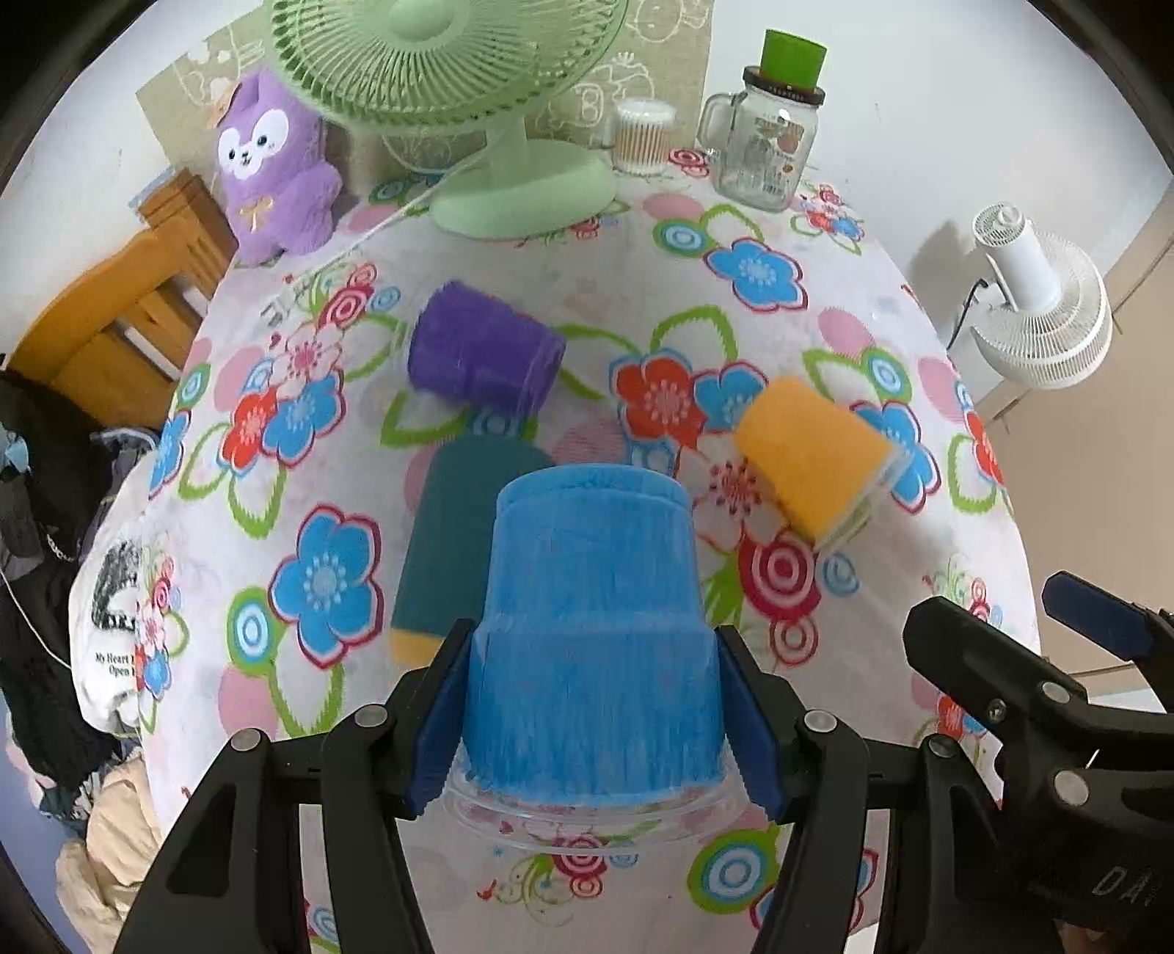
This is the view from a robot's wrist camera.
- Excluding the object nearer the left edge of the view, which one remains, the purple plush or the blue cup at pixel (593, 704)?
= the blue cup
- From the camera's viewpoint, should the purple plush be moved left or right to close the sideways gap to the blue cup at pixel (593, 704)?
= right
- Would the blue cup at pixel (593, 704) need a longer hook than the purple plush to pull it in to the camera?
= no
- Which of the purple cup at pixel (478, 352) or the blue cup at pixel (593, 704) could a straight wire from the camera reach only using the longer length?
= the purple cup
